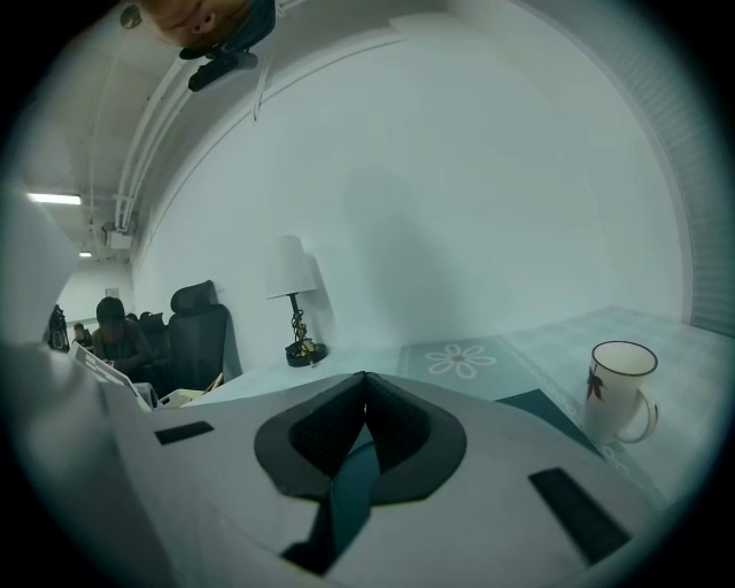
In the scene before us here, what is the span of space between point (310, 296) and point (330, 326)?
12.1cm

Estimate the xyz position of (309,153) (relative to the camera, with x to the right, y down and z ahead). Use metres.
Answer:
(-0.220, -0.523, 0.542)

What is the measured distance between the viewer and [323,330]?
1.868ft

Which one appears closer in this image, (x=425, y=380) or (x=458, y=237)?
(x=425, y=380)

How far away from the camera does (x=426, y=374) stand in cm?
31.8

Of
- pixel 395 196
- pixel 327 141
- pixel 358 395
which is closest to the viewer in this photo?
pixel 358 395

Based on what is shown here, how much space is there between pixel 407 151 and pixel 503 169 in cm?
29.4

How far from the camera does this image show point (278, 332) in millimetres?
628

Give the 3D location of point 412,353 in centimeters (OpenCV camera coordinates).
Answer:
(11.8, 16.3, 43.0)

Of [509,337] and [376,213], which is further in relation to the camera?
[376,213]

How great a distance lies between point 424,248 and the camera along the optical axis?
45.7 cm

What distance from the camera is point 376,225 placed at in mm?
491

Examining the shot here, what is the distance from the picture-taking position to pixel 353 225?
513mm

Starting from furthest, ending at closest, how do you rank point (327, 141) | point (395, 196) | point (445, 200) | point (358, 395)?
1. point (327, 141)
2. point (395, 196)
3. point (445, 200)
4. point (358, 395)

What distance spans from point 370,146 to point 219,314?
0.977m

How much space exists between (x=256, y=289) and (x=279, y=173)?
489 millimetres

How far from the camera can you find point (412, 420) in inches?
2.60

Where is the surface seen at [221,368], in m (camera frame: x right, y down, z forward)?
(-0.698, 0.369, 0.644)

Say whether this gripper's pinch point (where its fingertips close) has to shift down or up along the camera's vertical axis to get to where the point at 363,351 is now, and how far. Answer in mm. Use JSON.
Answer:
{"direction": "down", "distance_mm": 128}

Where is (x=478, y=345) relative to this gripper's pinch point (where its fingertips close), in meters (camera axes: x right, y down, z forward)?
(0.285, 0.084, 0.277)

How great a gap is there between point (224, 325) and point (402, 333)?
2.714 ft

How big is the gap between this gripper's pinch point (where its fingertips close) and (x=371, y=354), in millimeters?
384

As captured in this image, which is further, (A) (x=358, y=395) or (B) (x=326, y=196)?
(B) (x=326, y=196)

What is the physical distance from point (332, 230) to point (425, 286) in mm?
334

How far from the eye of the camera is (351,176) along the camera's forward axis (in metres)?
0.501

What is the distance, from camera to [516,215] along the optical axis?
37.1cm

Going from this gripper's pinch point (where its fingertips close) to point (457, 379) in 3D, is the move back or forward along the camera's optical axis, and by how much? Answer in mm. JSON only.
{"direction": "forward", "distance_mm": 171}
